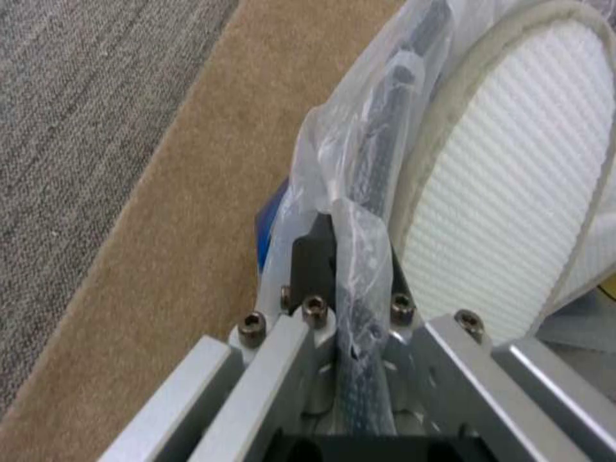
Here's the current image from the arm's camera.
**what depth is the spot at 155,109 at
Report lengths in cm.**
42.2

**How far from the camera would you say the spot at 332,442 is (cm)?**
6.3

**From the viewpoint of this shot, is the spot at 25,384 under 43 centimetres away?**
yep

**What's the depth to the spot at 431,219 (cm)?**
15.4

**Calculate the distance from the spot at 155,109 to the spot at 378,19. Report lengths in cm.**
44.0

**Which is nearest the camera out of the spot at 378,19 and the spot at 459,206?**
spot at 459,206

